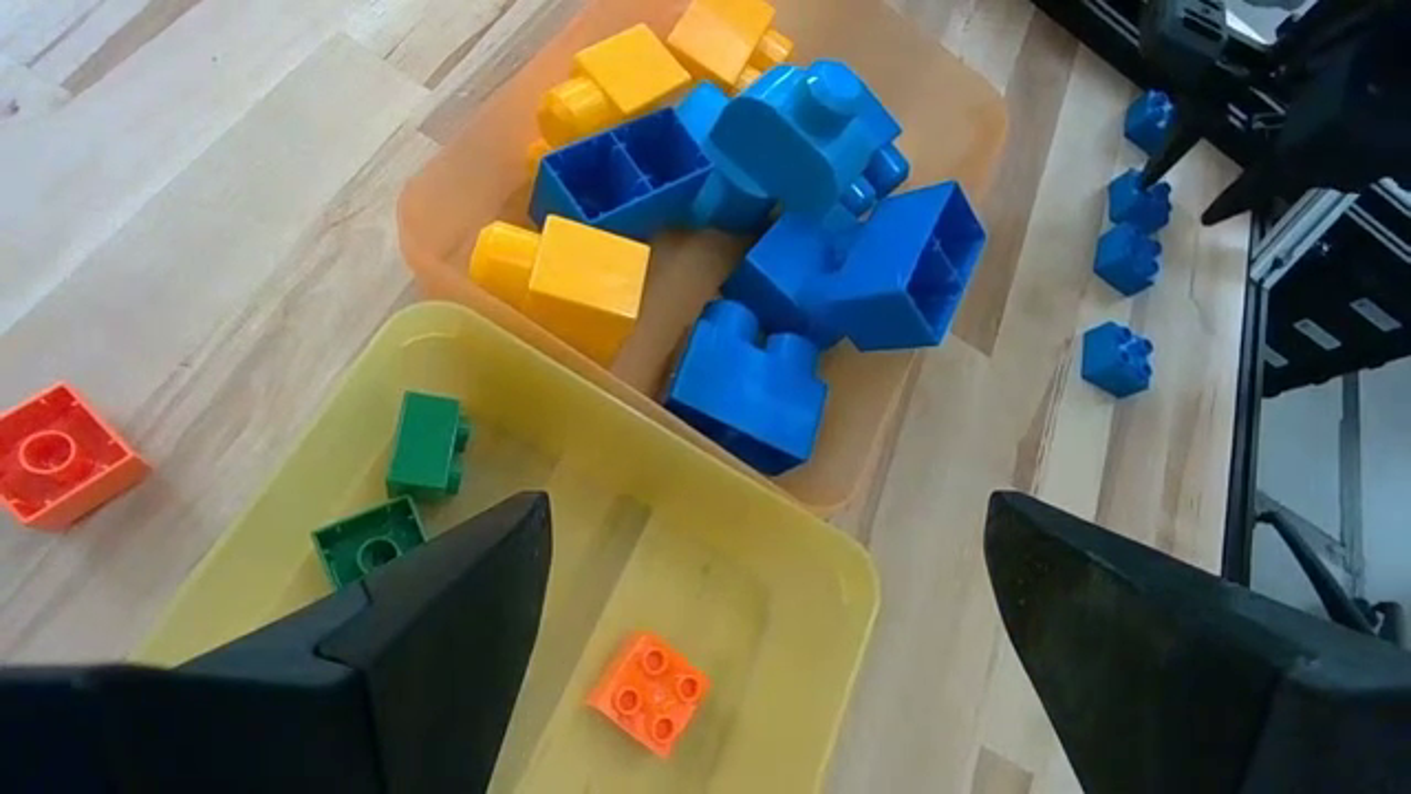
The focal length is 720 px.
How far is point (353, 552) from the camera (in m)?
0.23
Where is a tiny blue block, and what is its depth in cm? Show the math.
Pixel: (1114, 349)
Edges: (1102, 389), (1131, 332)
Span in the image = √((1131 − 1102)² + (389 − 332)²) = 64 px
Actual span ≈ 3.6 cm
Distance = focal length × actual span / span in the image = 720 × 3.6 / 64 = 40.5 cm
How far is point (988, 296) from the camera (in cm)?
40.7
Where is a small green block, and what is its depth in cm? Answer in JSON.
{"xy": [369, 539], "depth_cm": 23.4}
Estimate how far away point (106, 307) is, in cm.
24.7
